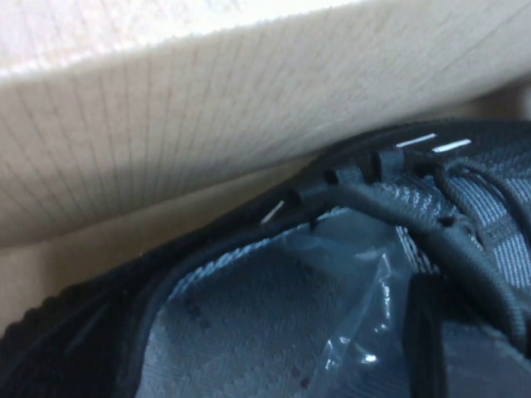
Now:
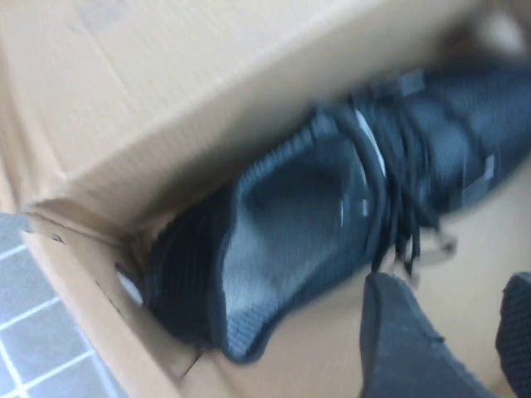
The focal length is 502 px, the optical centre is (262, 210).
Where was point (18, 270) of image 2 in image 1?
out of view
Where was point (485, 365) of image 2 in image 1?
out of view
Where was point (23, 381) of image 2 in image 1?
out of view
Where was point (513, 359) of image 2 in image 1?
on the gripper
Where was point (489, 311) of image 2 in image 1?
out of view
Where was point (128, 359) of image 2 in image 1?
out of view
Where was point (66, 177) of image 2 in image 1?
out of view
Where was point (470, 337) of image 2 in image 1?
out of view
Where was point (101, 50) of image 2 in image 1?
out of view
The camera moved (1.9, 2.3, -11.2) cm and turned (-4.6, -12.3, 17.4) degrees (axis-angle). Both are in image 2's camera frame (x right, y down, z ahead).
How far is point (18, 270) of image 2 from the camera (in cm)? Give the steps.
Match in image 1: out of view, so can't triangulate
Depth: about 32.3 cm
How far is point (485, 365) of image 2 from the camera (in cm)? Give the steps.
Match in image 1: out of view, so can't triangulate
Depth: about 30.1 cm
